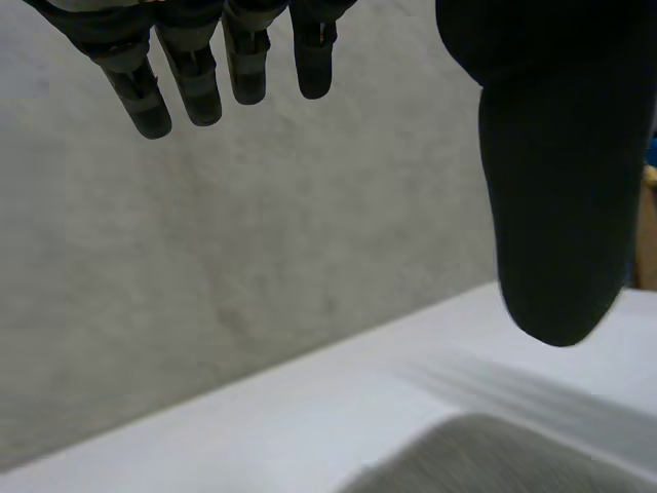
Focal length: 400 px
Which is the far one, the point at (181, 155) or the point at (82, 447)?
the point at (181, 155)

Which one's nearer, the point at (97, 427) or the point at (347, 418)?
the point at (347, 418)

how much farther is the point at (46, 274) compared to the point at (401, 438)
approximately 0.207 meters

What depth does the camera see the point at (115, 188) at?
approximately 0.554 meters

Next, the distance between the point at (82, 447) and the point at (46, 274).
approximately 0.226 meters

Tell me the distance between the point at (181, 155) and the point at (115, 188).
approximately 0.101 meters

